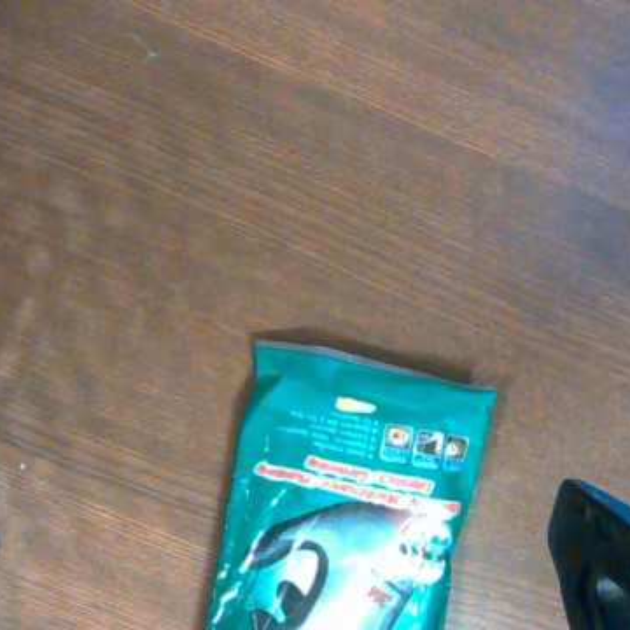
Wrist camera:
Is the green packet at pixel [364, 431] sitting left or right of the fingertips?
(A) right (B) left
=> (A)
After a 10 cm push forward along its pointing axis, is the end effector still shy of the green packet at pixel [364, 431]?
(A) Yes (B) No
=> (A)
